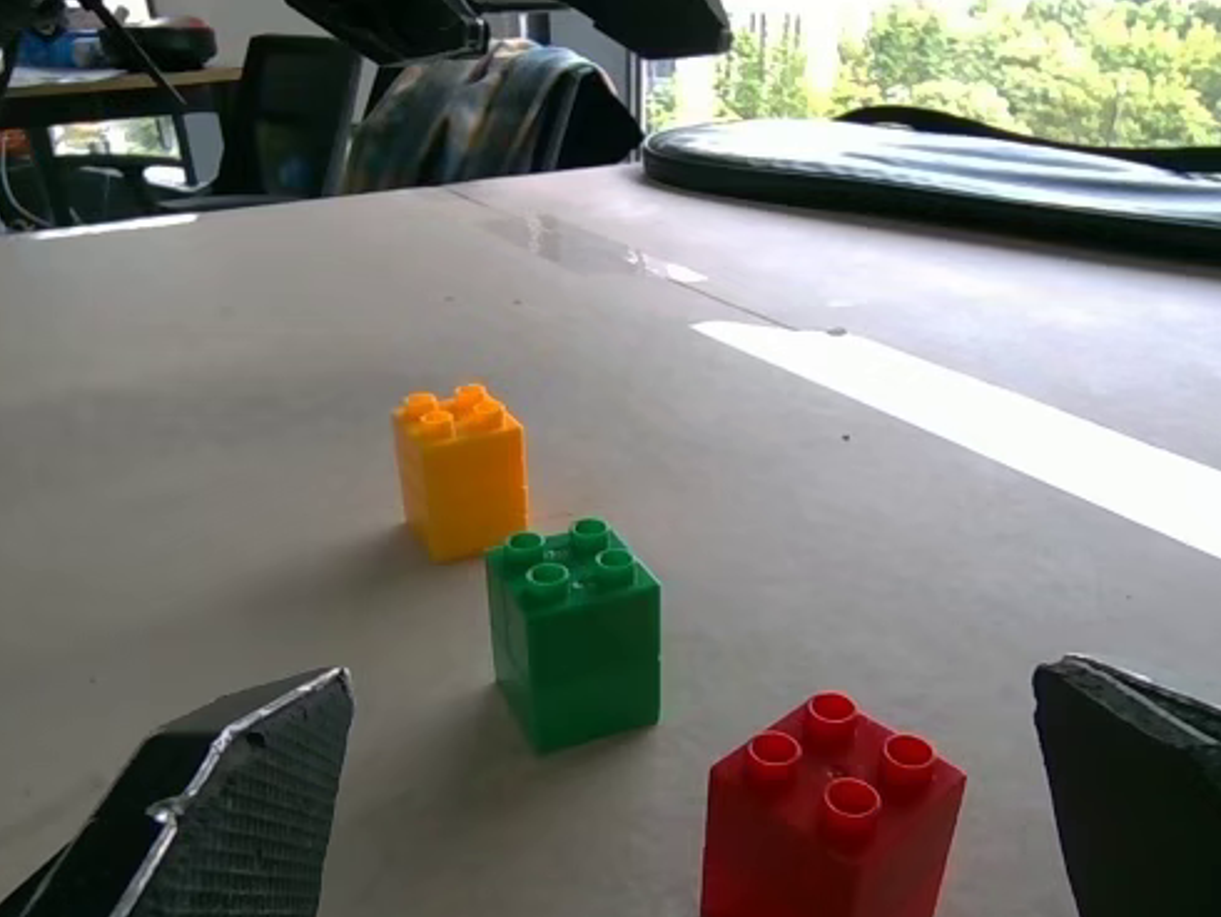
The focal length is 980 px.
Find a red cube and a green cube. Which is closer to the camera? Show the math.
Red cube: at (831, 816), depth ≈ 14.8 cm
Green cube: at (574, 604), depth ≈ 20.6 cm
Depths: 14.8 < 20.6
Closer to the camera: red cube
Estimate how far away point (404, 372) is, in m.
0.420
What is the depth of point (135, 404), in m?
0.393
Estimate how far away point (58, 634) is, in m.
0.258
